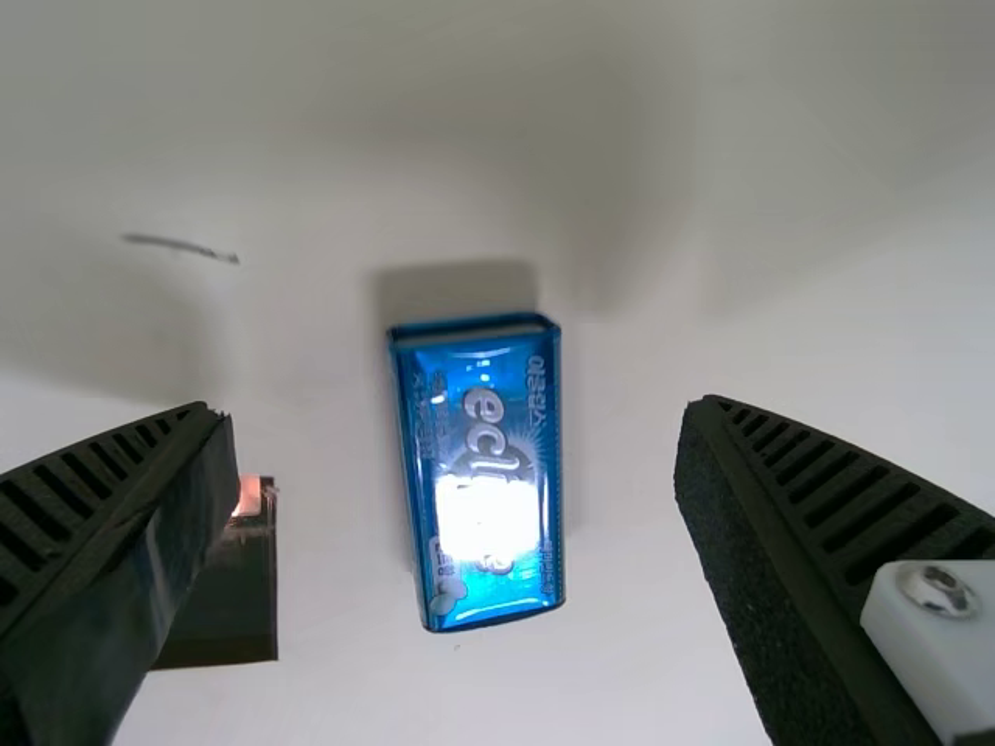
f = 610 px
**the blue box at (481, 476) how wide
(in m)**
0.038 meters

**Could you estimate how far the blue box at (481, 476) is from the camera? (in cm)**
14.8 centimeters

